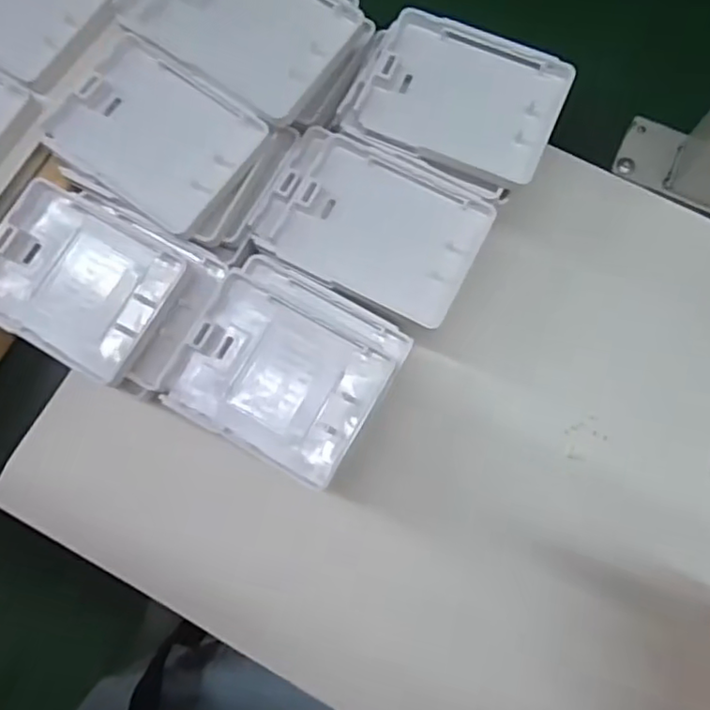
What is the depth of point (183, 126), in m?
0.282
